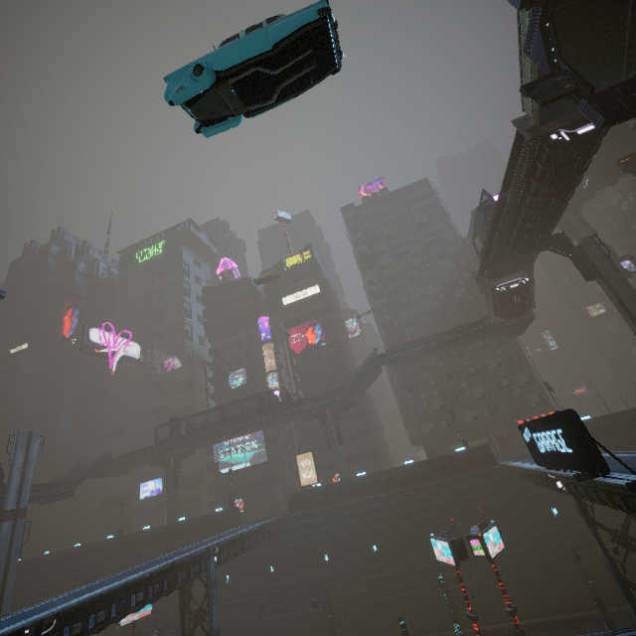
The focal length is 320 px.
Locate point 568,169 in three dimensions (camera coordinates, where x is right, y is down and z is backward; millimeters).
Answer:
(15461, -9154, -19594)

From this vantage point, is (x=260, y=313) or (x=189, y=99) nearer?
(x=189, y=99)

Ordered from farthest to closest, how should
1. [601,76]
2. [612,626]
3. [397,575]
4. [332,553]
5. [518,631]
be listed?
[332,553] → [397,575] → [612,626] → [518,631] → [601,76]

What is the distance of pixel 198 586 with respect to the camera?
37656mm

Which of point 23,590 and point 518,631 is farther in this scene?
point 23,590

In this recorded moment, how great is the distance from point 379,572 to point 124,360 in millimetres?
62680

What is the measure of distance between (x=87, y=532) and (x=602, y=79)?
96836 mm

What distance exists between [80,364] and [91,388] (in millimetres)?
7046

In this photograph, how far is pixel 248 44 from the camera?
7367mm

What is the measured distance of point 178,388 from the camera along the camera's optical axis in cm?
6812

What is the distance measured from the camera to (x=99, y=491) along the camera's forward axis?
69875 mm

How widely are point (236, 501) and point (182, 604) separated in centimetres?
2622

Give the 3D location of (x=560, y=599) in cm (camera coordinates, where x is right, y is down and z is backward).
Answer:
(2141, 2482, -2802)

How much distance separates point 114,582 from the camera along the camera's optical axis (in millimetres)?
18906

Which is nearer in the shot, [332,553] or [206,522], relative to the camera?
[332,553]

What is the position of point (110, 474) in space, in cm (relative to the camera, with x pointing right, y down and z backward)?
(-3244, 2450, -4978)

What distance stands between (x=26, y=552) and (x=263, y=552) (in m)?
62.4

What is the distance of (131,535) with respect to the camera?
43.4m

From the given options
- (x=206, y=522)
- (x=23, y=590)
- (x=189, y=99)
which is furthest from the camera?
(x=23, y=590)

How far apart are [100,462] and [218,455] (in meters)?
16.7

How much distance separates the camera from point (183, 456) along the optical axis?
159 feet

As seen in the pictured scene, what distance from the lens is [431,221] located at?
2318 inches

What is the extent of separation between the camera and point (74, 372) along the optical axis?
77.8 m
